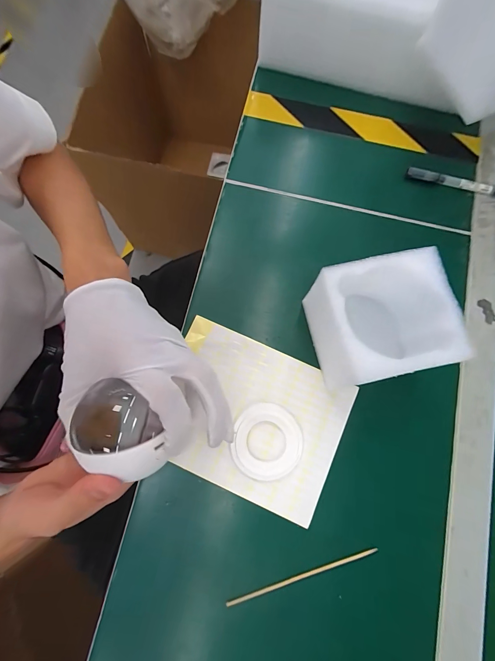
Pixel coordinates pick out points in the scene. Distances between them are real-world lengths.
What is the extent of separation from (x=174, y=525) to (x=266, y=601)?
0.504 ft

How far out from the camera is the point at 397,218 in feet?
1.197

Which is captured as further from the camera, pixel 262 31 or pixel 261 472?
pixel 262 31

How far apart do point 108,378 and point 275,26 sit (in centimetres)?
46.8

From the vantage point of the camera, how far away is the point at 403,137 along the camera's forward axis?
39.2 centimetres

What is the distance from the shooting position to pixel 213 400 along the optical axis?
211 millimetres

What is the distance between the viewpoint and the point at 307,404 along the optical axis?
1.005 feet

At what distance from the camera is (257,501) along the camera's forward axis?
28.1 centimetres

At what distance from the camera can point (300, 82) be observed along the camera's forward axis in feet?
1.342

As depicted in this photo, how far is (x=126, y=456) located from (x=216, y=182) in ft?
2.107

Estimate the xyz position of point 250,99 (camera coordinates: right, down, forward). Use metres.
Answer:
(0.003, -0.305, 0.403)

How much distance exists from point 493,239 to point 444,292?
0.621ft

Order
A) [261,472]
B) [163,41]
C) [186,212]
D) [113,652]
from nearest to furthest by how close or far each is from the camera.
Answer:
[261,472]
[113,652]
[186,212]
[163,41]

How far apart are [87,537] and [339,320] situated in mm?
579

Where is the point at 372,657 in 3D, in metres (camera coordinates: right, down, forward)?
(0.129, 0.339, 0.293)

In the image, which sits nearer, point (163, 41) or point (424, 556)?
point (424, 556)

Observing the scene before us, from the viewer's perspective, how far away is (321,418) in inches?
11.93

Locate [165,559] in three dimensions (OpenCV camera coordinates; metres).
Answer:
(-0.114, 0.317, 0.389)

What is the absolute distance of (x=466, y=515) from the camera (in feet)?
0.949

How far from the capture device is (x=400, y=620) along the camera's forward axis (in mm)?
305

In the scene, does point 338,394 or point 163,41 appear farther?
point 163,41

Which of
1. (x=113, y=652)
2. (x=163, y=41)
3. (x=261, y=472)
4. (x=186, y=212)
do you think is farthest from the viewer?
(x=163, y=41)
